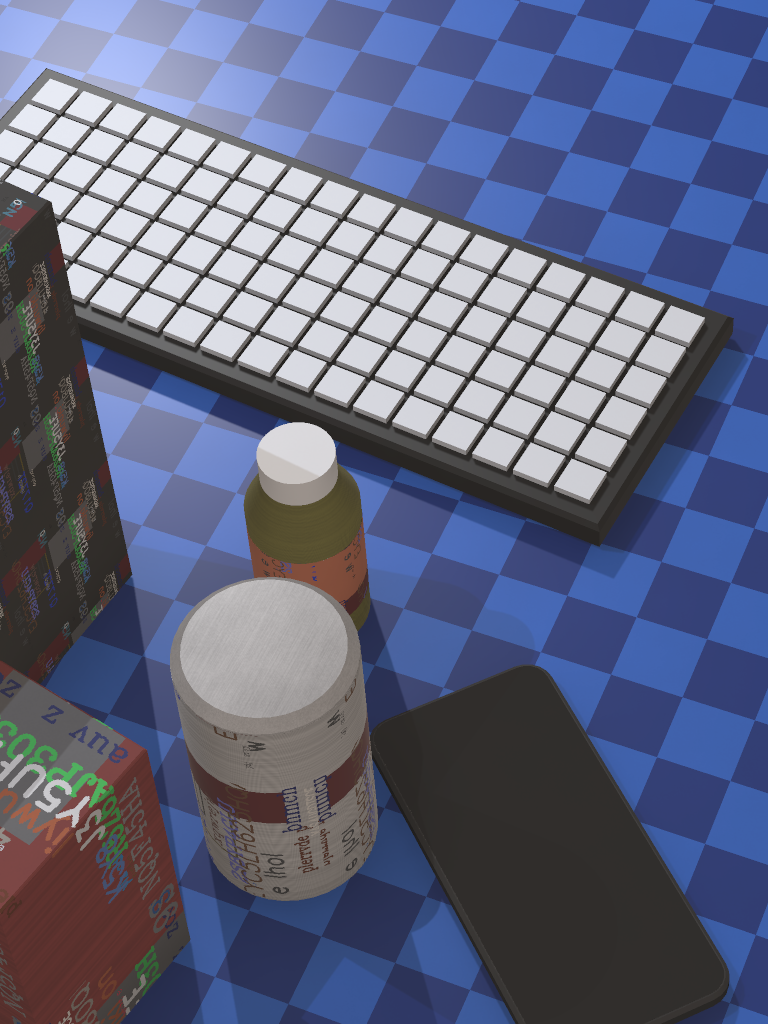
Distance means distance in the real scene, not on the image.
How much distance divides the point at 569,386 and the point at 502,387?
28 millimetres

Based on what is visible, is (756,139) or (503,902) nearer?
(503,902)

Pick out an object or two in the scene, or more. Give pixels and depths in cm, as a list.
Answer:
- bottle [308, 517]: 98.7 cm
- phone [546, 858]: 97.3 cm

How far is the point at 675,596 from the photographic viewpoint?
1053 mm

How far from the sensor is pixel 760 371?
1123mm

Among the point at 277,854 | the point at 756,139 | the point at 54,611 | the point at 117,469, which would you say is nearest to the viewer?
the point at 277,854

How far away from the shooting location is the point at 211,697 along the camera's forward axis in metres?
0.887

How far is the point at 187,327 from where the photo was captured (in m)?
1.133

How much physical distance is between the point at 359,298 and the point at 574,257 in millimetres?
102

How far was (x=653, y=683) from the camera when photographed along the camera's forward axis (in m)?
1.028

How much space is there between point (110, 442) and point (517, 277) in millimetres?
191

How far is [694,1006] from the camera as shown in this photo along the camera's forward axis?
3.064 ft

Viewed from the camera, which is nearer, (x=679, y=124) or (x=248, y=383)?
(x=248, y=383)

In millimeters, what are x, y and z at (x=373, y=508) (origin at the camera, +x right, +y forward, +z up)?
(-4, 1088, 1)

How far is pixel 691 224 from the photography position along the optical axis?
1.178 meters

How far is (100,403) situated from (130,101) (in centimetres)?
17.4

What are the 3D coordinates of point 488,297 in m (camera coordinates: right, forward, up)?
(0.045, 1.134, 0.093)

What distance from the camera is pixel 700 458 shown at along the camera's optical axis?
1.095 metres
